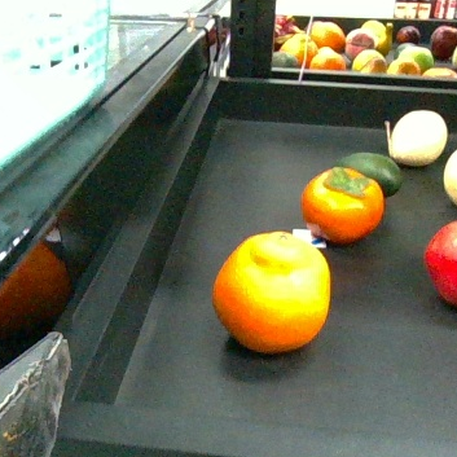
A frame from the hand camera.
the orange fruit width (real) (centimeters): 9
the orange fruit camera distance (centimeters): 39
